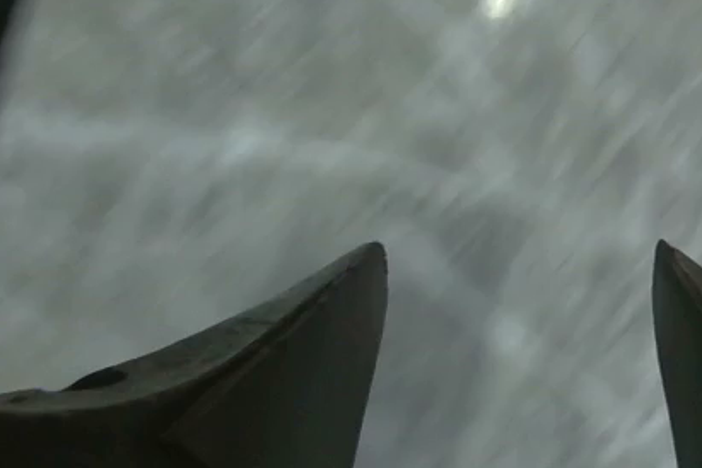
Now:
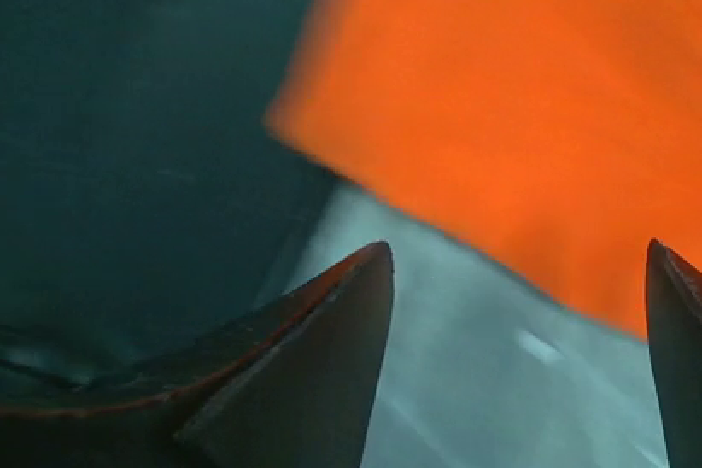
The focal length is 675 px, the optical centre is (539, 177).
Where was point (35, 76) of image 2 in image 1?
out of view
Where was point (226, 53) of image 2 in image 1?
out of view
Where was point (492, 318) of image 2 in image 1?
hidden
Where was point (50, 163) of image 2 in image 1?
out of view
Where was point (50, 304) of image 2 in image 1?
out of view
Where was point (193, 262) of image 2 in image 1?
out of view
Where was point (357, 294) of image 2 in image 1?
on the gripper
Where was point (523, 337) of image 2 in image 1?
hidden
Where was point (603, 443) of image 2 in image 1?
out of view
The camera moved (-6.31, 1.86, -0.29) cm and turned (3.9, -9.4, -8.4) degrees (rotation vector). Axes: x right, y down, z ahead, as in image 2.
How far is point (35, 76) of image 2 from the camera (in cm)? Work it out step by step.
In image 1: out of view, so can't triangulate
Depth by eye ≈ 18.6 cm
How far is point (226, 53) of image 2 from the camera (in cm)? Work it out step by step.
In image 1: out of view, so can't triangulate
Depth by eye ≈ 19.0 cm
